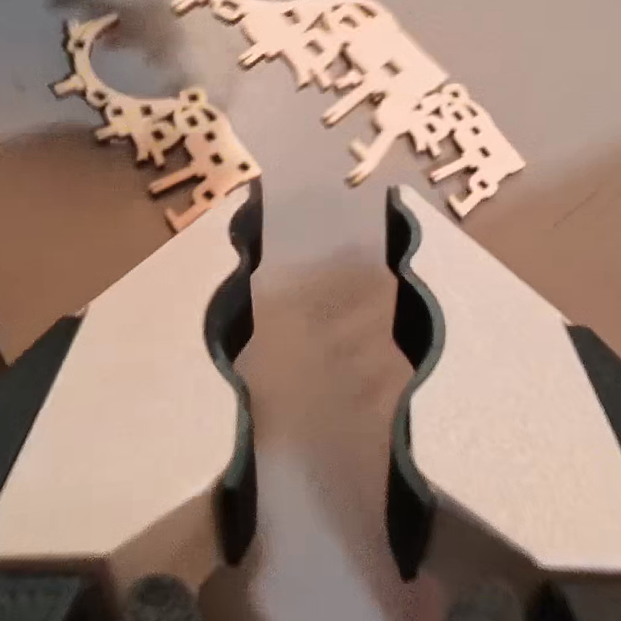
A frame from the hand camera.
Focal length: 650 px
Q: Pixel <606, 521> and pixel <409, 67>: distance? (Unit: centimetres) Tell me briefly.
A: 19.3 cm or so.
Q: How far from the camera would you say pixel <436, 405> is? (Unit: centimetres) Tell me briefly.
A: 8.1 cm or so.
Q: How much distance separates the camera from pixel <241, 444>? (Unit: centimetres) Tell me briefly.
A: Somewhere near 7.7 cm.
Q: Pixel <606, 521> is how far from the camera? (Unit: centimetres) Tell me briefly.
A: 6.8 cm, roughly.
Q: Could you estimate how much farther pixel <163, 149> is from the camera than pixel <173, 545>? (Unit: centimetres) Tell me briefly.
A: Around 12.9 cm, I think.
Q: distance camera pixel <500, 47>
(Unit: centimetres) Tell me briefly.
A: Somewhere near 23.7 cm.
